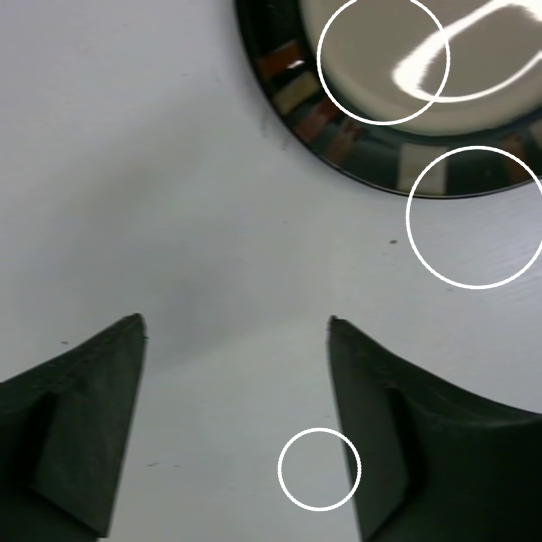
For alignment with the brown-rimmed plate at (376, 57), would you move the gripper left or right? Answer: right
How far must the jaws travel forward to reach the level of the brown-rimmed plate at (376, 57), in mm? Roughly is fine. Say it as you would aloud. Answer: one hundred fifty-six millimetres
